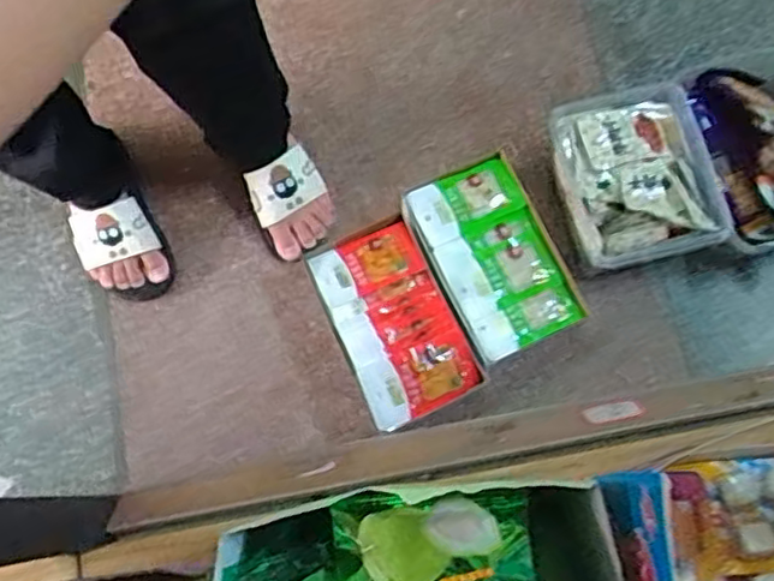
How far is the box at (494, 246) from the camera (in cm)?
91.7
